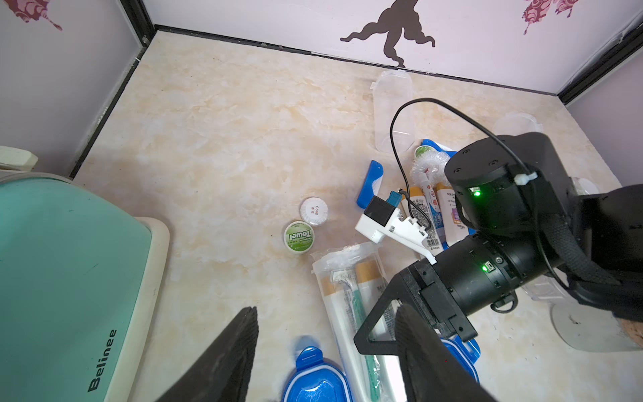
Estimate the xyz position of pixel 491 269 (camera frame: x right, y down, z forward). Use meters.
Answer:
(0.143, 0.062, 0.193)

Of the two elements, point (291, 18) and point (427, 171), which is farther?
point (291, 18)

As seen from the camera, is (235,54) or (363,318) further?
(235,54)

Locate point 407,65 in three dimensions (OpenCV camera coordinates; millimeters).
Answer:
(235, -334, 634)

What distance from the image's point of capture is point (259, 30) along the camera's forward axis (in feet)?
1.78

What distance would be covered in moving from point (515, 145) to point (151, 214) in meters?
0.43

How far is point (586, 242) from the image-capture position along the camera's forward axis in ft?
0.53

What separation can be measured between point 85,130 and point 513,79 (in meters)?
1.06

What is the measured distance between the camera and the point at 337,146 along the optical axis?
43.9 cm

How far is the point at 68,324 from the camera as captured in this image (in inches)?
6.81

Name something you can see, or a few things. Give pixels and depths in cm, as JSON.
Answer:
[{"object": "toiletry kit", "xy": [367, 271], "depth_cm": 24.0}]

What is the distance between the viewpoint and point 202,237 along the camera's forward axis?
32.1 cm

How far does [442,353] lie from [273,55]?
597 millimetres

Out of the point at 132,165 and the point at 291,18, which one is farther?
the point at 291,18

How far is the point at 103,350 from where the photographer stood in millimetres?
204

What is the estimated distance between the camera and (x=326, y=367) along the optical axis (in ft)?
0.90

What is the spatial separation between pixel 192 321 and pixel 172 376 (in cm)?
5.1

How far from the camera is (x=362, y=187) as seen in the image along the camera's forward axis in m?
0.41
